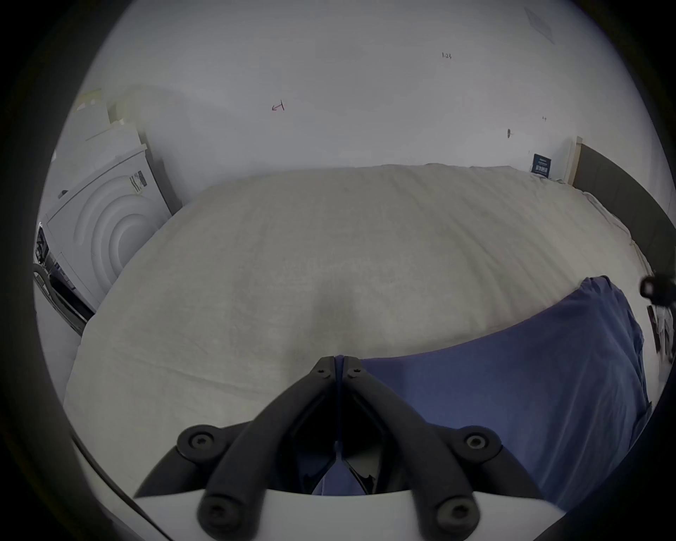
closest to lens, the spot at pixel (508, 263) or the spot at pixel (331, 168) - the spot at pixel (508, 263)
the spot at pixel (255, 157) depth estimate - 26.7 inches
proximity winner the spot at pixel (296, 220) vs the spot at pixel (233, 269) - the spot at pixel (233, 269)
the spot at pixel (179, 293)-the spot at pixel (211, 256) closer to camera - the spot at pixel (179, 293)
